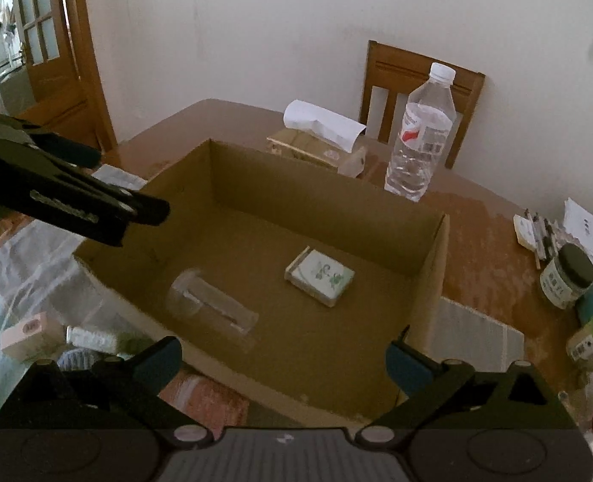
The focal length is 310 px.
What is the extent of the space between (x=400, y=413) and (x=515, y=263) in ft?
1.503

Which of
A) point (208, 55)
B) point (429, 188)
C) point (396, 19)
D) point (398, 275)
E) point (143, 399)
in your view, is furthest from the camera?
point (208, 55)

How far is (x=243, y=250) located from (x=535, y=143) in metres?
1.035

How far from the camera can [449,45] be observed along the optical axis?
2.540 ft

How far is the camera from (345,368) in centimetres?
28.3

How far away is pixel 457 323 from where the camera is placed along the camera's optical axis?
1.056ft

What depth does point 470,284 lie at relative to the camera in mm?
365

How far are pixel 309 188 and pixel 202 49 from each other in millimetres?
1258

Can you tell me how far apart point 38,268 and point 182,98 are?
4.543ft

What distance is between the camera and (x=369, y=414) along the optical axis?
0.822 feet

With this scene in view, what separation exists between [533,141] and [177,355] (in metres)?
1.164

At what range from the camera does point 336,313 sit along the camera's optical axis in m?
0.325

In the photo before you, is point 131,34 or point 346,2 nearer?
point 346,2

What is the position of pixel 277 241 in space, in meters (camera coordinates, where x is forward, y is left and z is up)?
(0.389, 0.024, 0.000)

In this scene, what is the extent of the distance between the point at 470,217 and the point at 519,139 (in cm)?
67.8

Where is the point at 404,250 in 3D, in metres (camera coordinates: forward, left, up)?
(0.337, -0.119, -0.009)

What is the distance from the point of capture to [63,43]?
50.73 inches

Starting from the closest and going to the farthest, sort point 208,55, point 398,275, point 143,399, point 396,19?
point 143,399, point 398,275, point 396,19, point 208,55

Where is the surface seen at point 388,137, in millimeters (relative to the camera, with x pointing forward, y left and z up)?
(1034, -319, 365)

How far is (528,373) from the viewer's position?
0.068 meters

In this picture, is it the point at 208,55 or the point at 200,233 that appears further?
the point at 208,55

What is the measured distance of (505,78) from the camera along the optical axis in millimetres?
741

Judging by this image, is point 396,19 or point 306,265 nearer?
point 306,265
